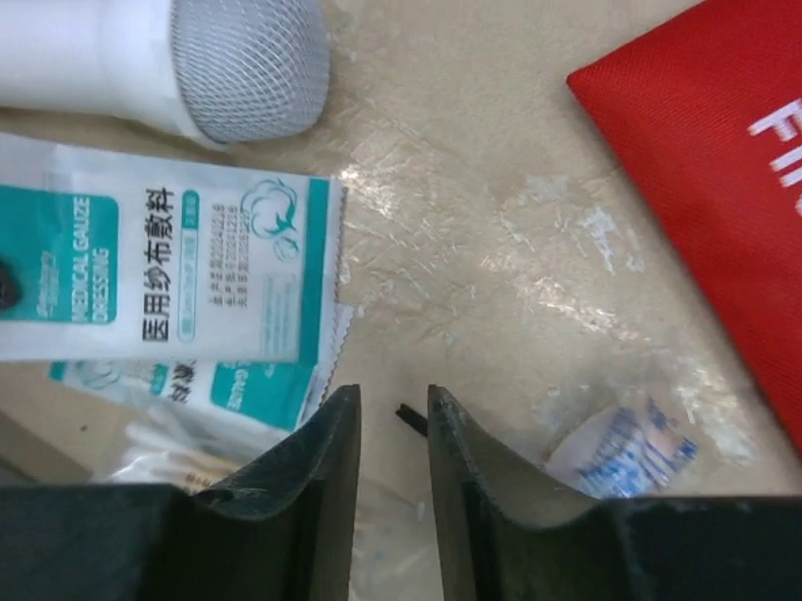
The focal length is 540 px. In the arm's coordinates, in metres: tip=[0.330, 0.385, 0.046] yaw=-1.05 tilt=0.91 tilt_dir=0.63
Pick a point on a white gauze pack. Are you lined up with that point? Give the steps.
White gauze pack: at (139, 257)
Where the gripper would land if lowered vertically: (406, 390)
Gap right in the image ≈ -0.075 m
Gap up in the image ≈ 0.041 m
Image right, in the arm's axes = (cos(yaw), sin(yaw)) = (cos(-1.05), sin(-1.05)) = (0.498, -0.867)
Image up, in the arm's axes = (-sin(yaw), cos(yaw)) = (0.867, 0.498)
Move = gap right × image right + gap up × image up = -0.075 × (0.498, -0.867) + 0.041 × (0.867, 0.498) = (-0.002, 0.085) m
New position = tip + move = (0.330, 0.385) + (-0.002, 0.085) = (0.328, 0.470) m
Distance to move = √((-0.002)² + 0.085²) = 0.085 m
Lined up (within 0.02 m)? 0.085 ≥ 0.02, so no
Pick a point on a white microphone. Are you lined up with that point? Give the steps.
White microphone: at (217, 73)
Where the gripper would land if lowered vertically: (406, 390)
Gap right in the image ≈ -0.041 m
Gap up in the image ≈ 0.083 m
Image right, in the arm's axes = (cos(yaw), sin(yaw)) = (cos(-1.05), sin(-1.05)) = (0.498, -0.867)
Image up, in the arm's axes = (-sin(yaw), cos(yaw)) = (0.867, 0.498)
Move = gap right × image right + gap up × image up = -0.041 × (0.498, -0.867) + 0.083 × (0.867, 0.498) = (0.052, 0.077) m
New position = tip + move = (0.330, 0.385) + (0.052, 0.077) = (0.382, 0.462) m
Distance to move = √(0.052² + 0.077²) = 0.093 m
Lined up (within 0.02 m)? 0.093 ≥ 0.02, so no
